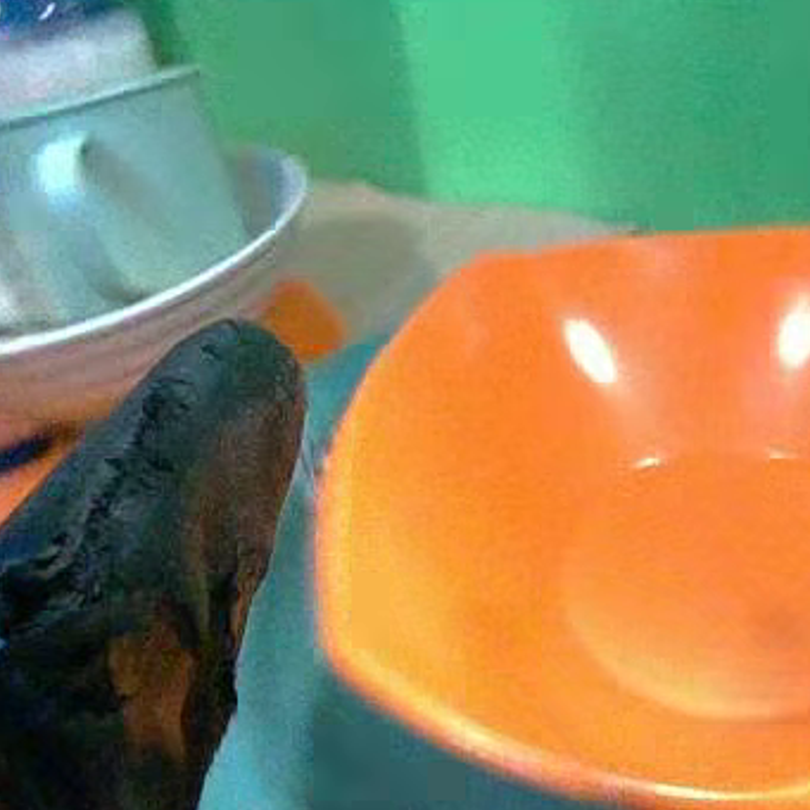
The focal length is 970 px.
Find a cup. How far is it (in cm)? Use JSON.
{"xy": [110, 181], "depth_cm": 30.7}
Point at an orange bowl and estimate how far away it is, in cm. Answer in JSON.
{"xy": [623, 549], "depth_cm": 25.5}
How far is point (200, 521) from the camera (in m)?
0.073
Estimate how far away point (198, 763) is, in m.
0.071
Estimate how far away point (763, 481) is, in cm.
27.0
